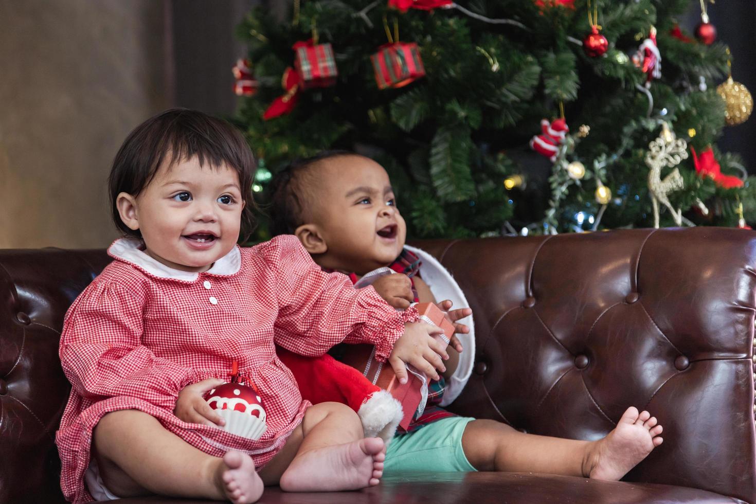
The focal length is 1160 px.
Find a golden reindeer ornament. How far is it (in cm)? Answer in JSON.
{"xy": [671, 181], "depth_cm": 158.8}
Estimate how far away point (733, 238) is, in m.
1.234
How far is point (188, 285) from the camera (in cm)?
122.2
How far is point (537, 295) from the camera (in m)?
1.353
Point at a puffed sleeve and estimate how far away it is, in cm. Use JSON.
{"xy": [327, 306], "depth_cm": 128.4}
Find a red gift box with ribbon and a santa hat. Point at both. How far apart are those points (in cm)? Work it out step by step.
Red gift box with ribbon: pixel (385, 373), depth ≈ 125.0 cm
Santa hat: pixel (345, 391), depth ≈ 124.4 cm
Difference across the image ≈ 4.7 cm
Depth difference = 125.0 - 124.4 = 0.6 cm
Total distance = sqrt(difference across the image^2 + depth difference^2) = sqrt(4.7^2 + 0.6^2) = 4.7 cm
